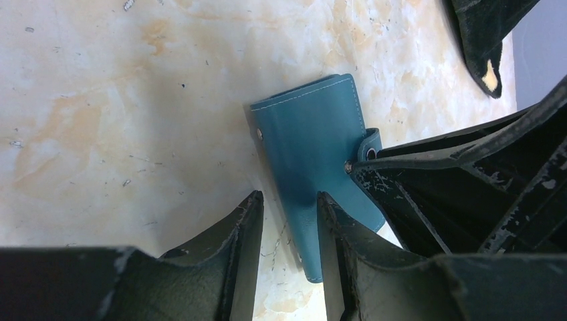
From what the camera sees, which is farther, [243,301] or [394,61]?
[394,61]

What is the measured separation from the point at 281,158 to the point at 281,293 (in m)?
0.08

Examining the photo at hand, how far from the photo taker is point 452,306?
0.03m

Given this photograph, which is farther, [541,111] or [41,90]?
[41,90]

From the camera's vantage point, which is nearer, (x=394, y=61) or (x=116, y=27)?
(x=116, y=27)

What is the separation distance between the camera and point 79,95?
105 millimetres

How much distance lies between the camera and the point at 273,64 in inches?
6.29

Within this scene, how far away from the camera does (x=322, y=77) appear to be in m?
0.18

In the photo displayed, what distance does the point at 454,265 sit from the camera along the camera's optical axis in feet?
0.11

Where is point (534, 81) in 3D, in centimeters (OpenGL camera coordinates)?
(41.8, 13.5, -48.4)

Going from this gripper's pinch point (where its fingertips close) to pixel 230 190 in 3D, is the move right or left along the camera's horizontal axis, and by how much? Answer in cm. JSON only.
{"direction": "left", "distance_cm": 2.9}

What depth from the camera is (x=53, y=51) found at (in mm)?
101

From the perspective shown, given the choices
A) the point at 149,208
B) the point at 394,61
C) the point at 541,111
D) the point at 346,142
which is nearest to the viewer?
the point at 541,111

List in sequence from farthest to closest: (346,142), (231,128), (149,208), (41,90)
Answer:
(346,142)
(231,128)
(149,208)
(41,90)

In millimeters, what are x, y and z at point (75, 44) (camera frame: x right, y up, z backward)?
(-78, 43, -105)

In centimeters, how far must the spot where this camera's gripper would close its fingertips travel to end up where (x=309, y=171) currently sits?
1.8

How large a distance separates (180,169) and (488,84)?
1.233 ft

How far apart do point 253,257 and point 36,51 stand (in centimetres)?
10.4

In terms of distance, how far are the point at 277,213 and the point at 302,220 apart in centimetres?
1.5

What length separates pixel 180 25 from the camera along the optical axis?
128mm

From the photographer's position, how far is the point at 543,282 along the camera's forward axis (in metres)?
0.03

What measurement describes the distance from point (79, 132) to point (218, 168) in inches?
2.26

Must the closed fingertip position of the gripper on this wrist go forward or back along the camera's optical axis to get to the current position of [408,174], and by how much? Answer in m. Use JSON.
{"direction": "back", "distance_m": 0.020}

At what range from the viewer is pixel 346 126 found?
166 mm

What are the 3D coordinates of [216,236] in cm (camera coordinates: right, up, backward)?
(-2.2, -2.3, -8.6)

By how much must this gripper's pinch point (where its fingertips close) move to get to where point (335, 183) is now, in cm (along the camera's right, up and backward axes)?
(2.7, 0.6, -1.5)

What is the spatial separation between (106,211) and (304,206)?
0.09 meters
